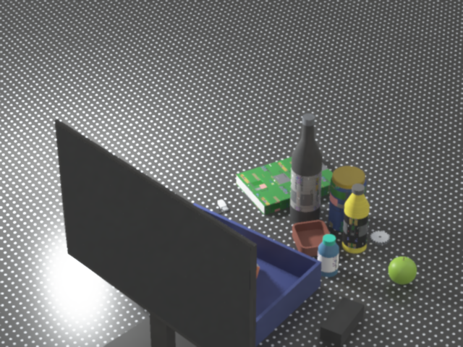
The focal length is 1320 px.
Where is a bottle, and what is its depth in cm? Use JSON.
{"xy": [328, 256], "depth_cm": 312.2}
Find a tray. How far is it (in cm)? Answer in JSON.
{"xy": [309, 236], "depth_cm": 328.0}
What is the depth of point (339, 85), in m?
3.86
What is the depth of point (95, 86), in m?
3.85
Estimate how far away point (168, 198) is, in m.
2.61
